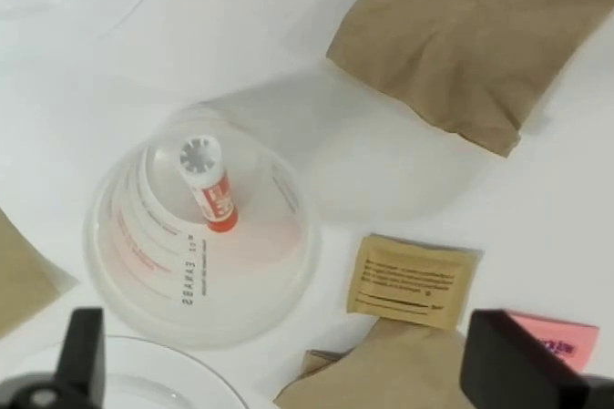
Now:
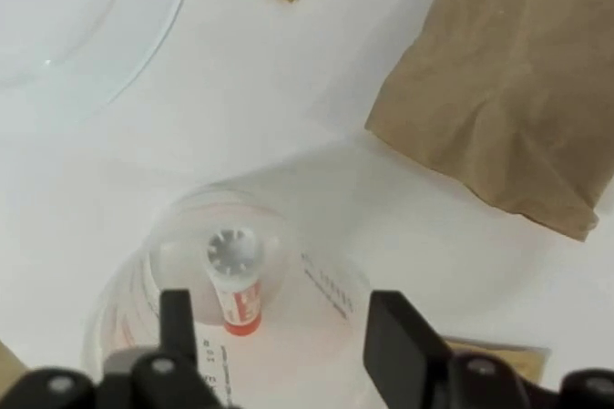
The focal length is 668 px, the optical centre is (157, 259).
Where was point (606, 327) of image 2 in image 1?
[531, 233]
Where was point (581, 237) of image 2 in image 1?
[505, 154]
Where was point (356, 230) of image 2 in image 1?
[320, 145]
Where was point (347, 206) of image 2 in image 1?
[313, 124]
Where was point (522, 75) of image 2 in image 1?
[466, 11]
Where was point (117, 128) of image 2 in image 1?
[118, 53]
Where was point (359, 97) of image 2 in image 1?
[325, 28]
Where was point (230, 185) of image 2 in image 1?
[214, 104]
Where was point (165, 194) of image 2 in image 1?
[158, 110]
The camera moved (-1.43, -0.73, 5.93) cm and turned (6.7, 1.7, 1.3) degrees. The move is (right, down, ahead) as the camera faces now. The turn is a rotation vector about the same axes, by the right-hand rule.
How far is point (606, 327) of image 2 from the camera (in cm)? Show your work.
Same point in image 1: (531, 233)
Lens distortion: small
Corrected for the turn = (531, 233) rotated by (-6.7, -1.7, -1.3) degrees = (506, 303)
Disparity in x = 506 - 606 = -100 px
Pixels from centre = 506 - 157 = 349 px
Depth = (focal length * move right - pixels from centre * move ahead) / disparity = (668 * (-1.43) - 349 * 5.93) / (-100) = (-955.24 - 2069.57) / (-100) = -3024.81 / (-100) = 30.2 cm
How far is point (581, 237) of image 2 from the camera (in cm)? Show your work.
Same point in image 1: (505, 154)
Lens distortion: small
Corrected for the turn = (505, 154) rotated by (-6.7, -1.7, -1.3) degrees = (475, 226)
Disparity in x = 475 - 581 = -106 px
Pixels from centre = 475 - 157 = 318 px
Depth = (focal length * move right - pixels from centre * move ahead) / disparity = (668 * (-1.43) - 318 * 5.93) / (-106) = (-955.24 - 1885.74) / (-106) = -2840.98 / (-106) = 26.8 cm
